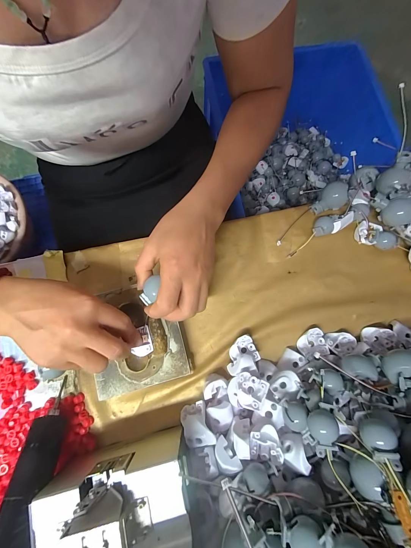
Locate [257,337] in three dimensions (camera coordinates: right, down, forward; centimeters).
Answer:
(6.5, 7.9, 30.3)

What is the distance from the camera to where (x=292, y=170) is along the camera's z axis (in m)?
0.693

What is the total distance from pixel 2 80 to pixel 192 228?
6.95 inches

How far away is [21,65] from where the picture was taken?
0.174 meters

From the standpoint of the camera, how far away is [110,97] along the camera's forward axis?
20.6 centimetres

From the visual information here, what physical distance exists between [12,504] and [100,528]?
0.094 meters

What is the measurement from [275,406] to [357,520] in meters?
0.097

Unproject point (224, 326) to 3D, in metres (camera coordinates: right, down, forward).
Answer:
(0.024, 0.067, 0.307)

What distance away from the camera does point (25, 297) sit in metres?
0.204

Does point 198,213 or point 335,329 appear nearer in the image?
point 198,213

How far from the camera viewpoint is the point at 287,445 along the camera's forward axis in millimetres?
234

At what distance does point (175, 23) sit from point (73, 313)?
24.6 centimetres

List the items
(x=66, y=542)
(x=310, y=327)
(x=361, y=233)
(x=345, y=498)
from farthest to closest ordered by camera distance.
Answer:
(x=361, y=233), (x=310, y=327), (x=345, y=498), (x=66, y=542)

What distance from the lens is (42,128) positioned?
0.210 meters

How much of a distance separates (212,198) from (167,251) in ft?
0.237

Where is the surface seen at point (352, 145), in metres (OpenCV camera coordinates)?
(0.431, -0.376, 0.707)

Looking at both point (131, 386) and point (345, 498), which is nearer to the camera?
point (345, 498)

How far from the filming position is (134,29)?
18.0 centimetres

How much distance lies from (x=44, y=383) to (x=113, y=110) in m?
0.304

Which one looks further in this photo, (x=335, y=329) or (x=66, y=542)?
(x=335, y=329)

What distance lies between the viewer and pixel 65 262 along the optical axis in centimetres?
31.3

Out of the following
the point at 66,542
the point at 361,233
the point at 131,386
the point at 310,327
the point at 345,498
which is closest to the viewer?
the point at 66,542

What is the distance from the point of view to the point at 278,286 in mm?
317
